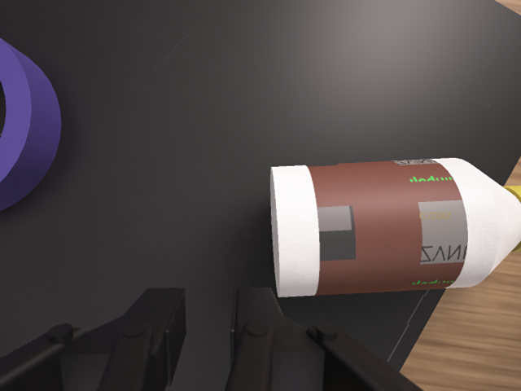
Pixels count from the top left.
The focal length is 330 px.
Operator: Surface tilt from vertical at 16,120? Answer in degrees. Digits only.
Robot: 90
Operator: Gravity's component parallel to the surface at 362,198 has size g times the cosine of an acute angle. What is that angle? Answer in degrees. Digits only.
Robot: 68
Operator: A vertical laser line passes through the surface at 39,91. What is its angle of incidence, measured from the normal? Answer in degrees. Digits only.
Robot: 90
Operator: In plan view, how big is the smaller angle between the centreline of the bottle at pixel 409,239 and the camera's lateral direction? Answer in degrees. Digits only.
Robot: 3
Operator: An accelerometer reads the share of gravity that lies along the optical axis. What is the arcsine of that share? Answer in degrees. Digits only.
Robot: 85
